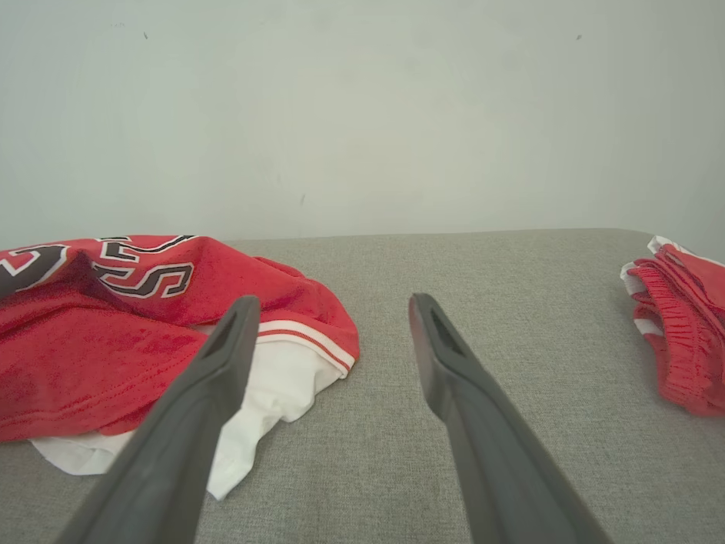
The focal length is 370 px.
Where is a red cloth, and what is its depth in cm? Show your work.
Position in the image: (34, 346)
Endpoints: (101, 239), (113, 433)
Span in the image = sqrt((113 - 101)^2 + (433 - 239)^2) = 194 px
True span ≈ 11.5 cm
Distance = focal length * true span / span in the image = 370 * 11.5 / 194 = 21.9 cm
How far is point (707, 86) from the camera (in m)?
0.461
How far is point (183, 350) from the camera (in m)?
0.229
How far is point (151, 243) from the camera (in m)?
0.249
